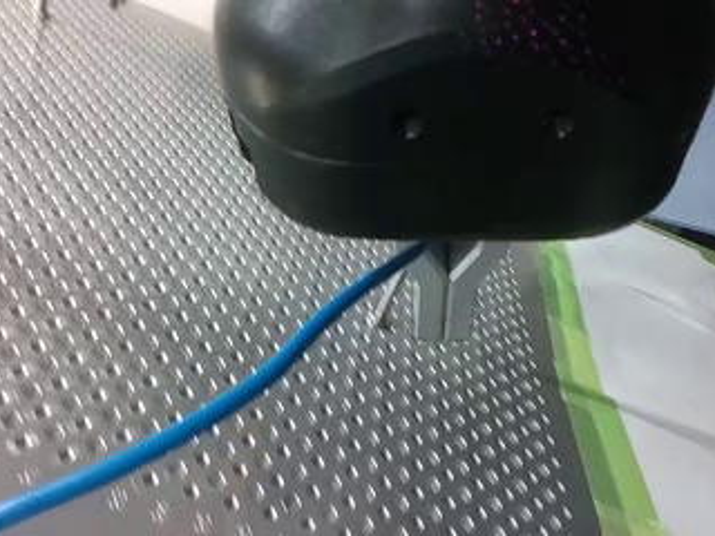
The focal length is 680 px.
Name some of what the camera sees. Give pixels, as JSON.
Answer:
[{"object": "blue cable", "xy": [249, 385]}]

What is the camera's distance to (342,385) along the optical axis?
434 mm

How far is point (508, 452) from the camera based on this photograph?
43.8 centimetres

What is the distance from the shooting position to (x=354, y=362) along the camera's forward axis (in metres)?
0.456

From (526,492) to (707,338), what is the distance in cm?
42.1

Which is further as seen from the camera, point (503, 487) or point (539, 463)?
point (539, 463)

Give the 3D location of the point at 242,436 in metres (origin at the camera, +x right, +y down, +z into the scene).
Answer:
(-0.063, 0.092, 0.372)

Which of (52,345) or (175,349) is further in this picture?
(175,349)

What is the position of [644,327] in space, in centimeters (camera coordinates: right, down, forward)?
(29.1, 6.0, 67.4)

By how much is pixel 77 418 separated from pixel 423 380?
0.222 m

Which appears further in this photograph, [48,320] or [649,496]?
[649,496]

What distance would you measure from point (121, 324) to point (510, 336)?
0.304 metres

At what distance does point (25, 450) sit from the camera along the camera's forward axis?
1.056 feet

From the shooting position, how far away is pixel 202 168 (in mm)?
589

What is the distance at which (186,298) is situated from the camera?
17.69 inches

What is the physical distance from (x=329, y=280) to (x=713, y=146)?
877 millimetres

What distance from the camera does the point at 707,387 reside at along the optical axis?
2.047 feet

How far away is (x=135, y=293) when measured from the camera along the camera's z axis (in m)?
0.437
